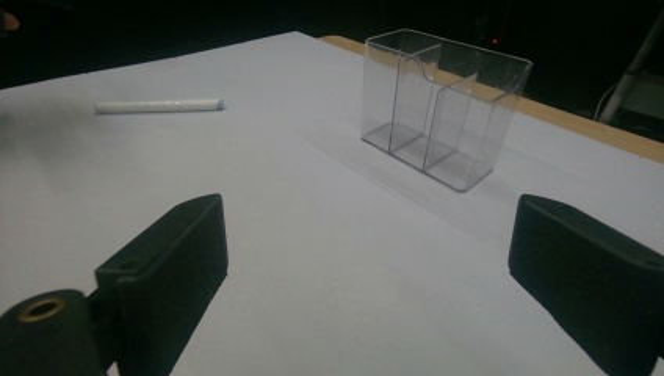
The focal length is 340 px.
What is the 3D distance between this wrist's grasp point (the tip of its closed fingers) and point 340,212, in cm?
16.6

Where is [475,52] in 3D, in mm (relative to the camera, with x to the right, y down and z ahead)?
(124, -116, 291)

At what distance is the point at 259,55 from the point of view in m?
0.586

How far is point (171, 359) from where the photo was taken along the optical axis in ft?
0.218

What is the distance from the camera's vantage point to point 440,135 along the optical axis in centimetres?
28.6

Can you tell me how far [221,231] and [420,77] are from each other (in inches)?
9.26

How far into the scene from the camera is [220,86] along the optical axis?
47.3 centimetres

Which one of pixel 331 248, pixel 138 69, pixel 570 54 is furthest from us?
pixel 570 54

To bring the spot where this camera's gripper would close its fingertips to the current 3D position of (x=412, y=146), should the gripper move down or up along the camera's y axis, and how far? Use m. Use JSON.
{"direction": "up", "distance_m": 0.044}

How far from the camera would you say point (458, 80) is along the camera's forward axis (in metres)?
0.308

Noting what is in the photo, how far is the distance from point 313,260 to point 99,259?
149 millimetres

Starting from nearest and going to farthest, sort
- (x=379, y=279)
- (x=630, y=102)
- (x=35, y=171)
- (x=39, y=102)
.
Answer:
(x=379, y=279) < (x=35, y=171) < (x=39, y=102) < (x=630, y=102)

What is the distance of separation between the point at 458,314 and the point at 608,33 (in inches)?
70.72

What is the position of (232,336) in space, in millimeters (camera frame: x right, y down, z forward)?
(-56, 84, 193)

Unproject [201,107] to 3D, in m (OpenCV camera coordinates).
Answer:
(-0.158, -0.097, 0.411)

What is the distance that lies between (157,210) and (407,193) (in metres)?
0.210

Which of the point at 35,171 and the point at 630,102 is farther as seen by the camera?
the point at 630,102

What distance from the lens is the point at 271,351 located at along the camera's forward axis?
0.612ft

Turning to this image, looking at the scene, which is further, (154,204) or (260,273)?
(154,204)

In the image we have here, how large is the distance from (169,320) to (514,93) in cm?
27.7

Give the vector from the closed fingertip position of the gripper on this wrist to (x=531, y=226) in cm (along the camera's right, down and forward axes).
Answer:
(4.2, 0.3, -2.6)

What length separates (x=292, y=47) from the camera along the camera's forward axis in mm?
622

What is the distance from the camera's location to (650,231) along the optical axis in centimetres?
26.7

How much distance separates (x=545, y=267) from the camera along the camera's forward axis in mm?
82

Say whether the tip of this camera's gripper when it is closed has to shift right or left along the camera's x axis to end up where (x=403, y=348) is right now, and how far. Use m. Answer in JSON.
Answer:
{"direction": "right", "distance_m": 0.031}

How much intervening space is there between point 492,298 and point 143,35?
686 mm

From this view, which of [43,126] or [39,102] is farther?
[39,102]
